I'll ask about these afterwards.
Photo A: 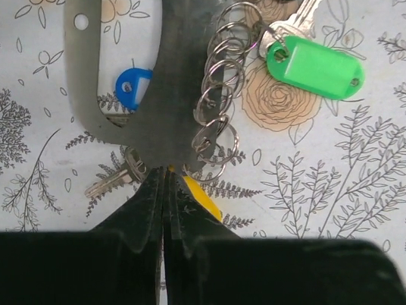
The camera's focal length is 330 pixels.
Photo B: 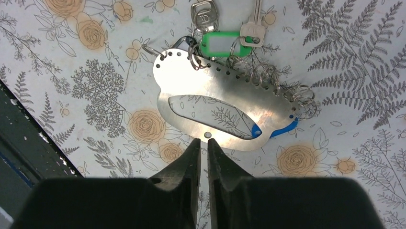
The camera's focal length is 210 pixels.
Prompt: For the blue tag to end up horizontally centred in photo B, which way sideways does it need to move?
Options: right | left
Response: left

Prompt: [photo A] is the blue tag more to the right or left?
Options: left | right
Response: left

